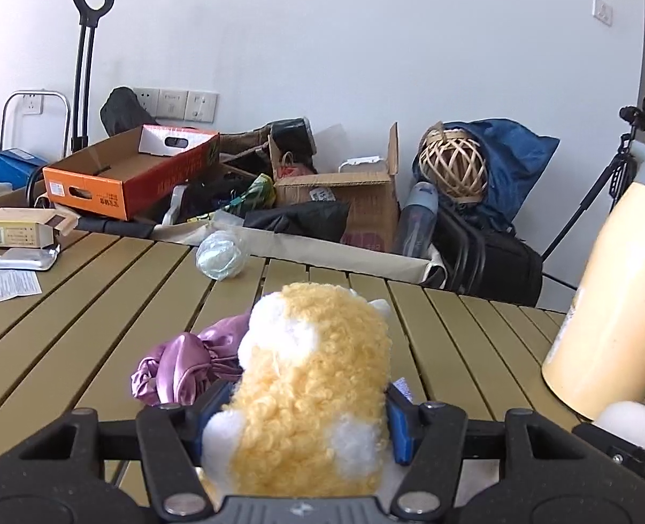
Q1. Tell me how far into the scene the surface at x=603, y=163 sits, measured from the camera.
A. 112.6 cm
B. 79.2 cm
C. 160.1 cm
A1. A

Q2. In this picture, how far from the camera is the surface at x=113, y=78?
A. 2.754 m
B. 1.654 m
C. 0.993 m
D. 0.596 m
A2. C

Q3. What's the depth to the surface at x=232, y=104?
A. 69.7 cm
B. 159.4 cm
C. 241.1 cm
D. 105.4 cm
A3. D

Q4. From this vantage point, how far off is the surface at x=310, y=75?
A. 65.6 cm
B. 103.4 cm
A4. B

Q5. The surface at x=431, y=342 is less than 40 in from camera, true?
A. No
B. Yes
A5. B

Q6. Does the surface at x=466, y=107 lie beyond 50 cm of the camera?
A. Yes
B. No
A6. A

